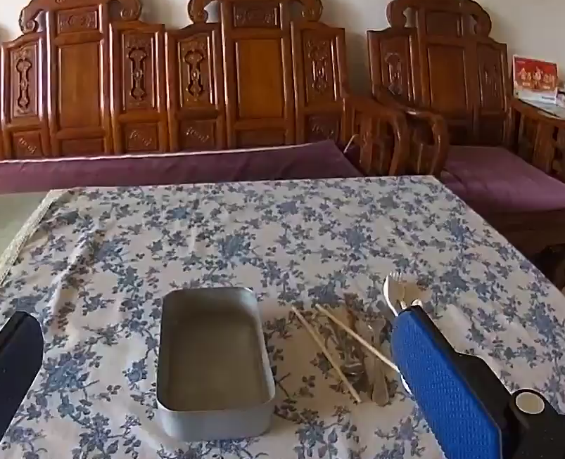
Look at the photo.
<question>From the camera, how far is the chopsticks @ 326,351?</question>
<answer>54.2 cm.</answer>
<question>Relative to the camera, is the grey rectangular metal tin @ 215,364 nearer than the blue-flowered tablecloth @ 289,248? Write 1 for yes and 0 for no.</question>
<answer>1</answer>
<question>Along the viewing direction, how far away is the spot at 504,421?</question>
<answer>7.5 cm.</answer>
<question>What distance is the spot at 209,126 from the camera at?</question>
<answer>158.9 cm.</answer>
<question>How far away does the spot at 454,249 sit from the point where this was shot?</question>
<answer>78.0 cm.</answer>
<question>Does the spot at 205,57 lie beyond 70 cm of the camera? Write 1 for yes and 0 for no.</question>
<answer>1</answer>
